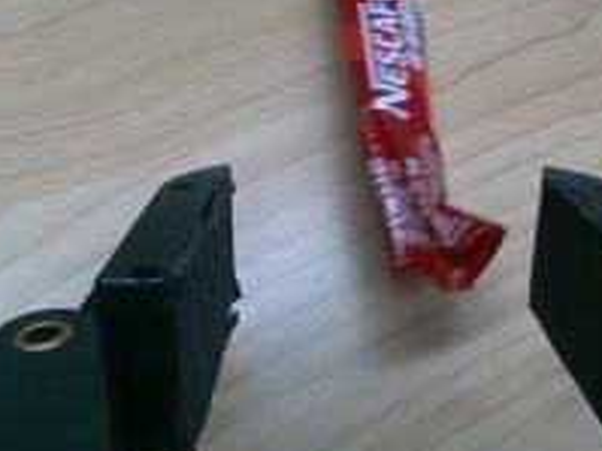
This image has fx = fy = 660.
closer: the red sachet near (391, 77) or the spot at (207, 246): The spot at (207, 246).
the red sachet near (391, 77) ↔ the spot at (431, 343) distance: 54 mm.
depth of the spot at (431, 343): 125 mm.
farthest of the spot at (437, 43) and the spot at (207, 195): The spot at (437, 43).
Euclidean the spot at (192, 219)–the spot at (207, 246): 4 mm.
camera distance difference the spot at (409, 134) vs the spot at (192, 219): 46 mm.
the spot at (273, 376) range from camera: 119 mm.
